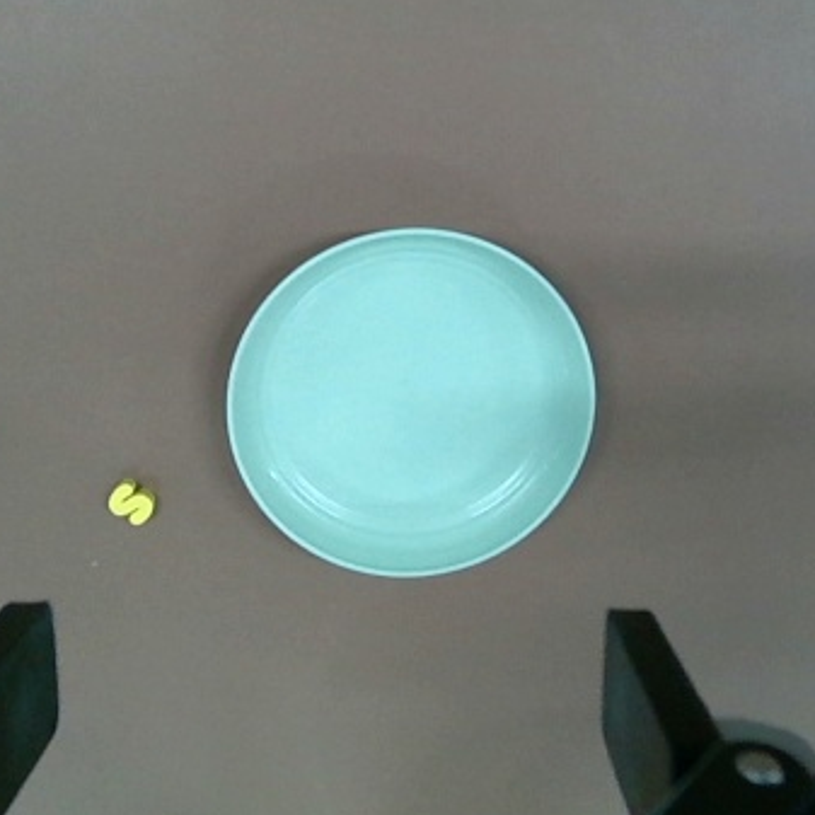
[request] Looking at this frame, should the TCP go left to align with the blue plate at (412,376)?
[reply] no
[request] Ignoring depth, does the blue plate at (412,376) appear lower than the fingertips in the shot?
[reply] no
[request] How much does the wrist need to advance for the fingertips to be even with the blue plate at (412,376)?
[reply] 357mm
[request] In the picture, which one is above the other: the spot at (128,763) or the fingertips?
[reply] the fingertips
